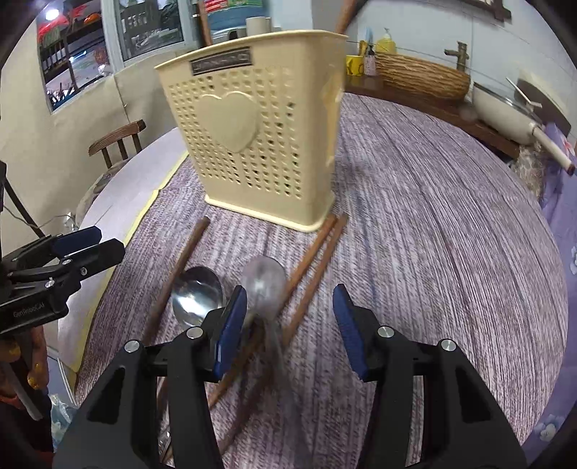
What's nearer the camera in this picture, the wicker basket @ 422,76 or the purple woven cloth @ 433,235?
The purple woven cloth.
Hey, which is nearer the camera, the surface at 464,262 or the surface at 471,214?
The surface at 464,262.
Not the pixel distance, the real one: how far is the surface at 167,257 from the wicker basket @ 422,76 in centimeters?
77.1 centimeters.
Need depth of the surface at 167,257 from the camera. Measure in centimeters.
18.3 centimeters.
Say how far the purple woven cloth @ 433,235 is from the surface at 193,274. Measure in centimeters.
20.6 centimeters.
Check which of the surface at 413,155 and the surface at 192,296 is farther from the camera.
The surface at 413,155.
